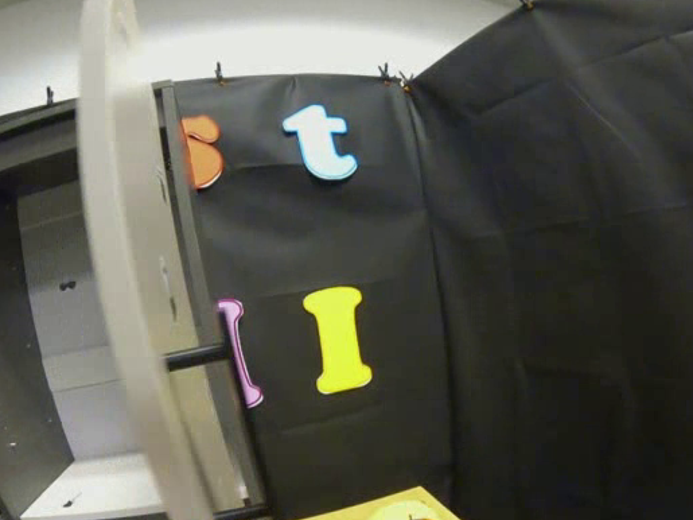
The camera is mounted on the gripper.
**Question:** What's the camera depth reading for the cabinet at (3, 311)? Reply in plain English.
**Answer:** Roughly 52.4 cm from the viewpoint.

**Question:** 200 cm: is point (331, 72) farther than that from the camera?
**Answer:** Nope.

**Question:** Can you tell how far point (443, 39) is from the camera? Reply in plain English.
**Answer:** Estimated at 136.0 cm.

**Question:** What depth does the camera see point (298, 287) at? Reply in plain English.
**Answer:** 101.1 cm, roughly.

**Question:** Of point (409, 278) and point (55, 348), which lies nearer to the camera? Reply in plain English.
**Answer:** Point (55, 348), it seems.

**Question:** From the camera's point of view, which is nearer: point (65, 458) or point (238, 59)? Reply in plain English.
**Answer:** point (65, 458)

